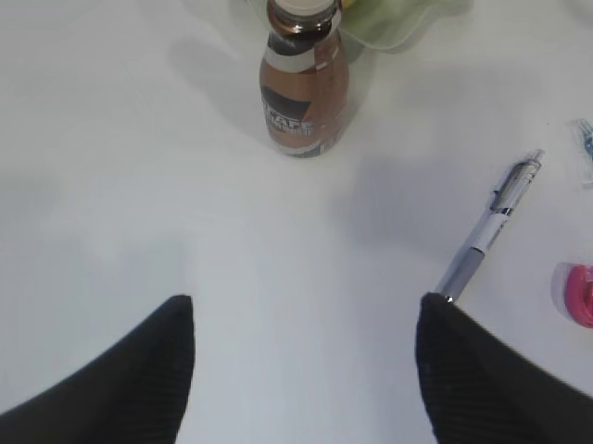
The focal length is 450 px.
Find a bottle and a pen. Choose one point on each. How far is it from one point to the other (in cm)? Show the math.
Bottle: at (303, 73), depth ≈ 25.3 cm
Pen: at (513, 189), depth ≈ 33.5 cm
Difference across the image ≈ 16.6 cm
Depth difference = 33.5 - 25.3 = 8.2 cm
Straight-line distance = sqrt(difference across the image^2 + depth difference^2) = sqrt(16.6^2 + 8.2^2) = 18.5 cm
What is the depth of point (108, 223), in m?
0.343
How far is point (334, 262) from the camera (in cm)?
33.1
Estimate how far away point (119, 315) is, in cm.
32.5
